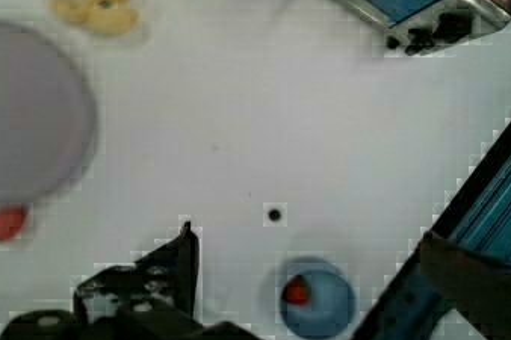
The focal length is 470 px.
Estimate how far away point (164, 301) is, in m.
0.106
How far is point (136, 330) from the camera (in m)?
0.094
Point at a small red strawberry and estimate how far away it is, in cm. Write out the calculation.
Position in the image: (297, 295)
Edge pixels: (297, 275), (297, 304)
Apparent size = 304 - 275 = 29 px
Real size ≈ 3.1 cm
Depth = focal length * real size / apparent size = 470 * 3.1 / 29 = 50.2 cm
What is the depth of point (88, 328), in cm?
10.1
